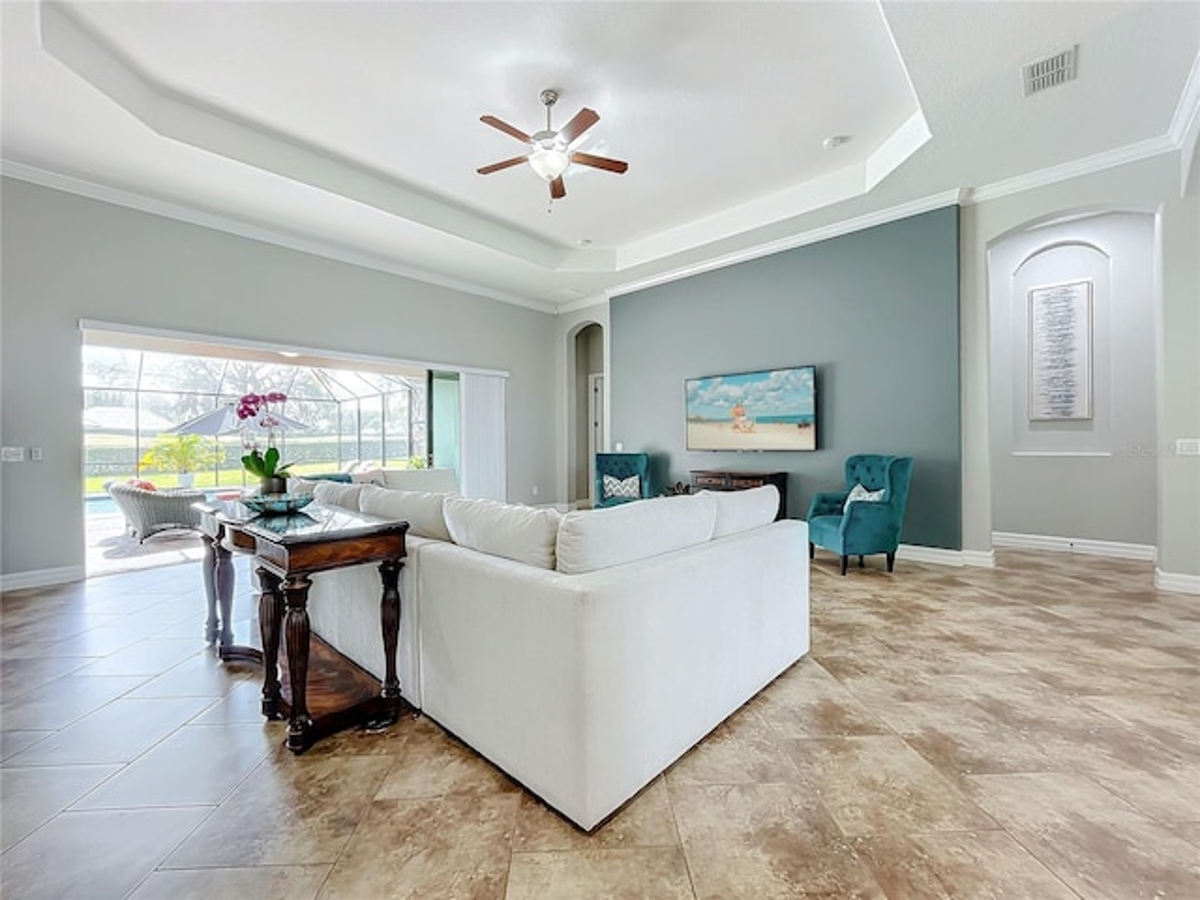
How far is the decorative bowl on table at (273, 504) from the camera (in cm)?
223.8
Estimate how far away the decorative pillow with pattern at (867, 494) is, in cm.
436.7
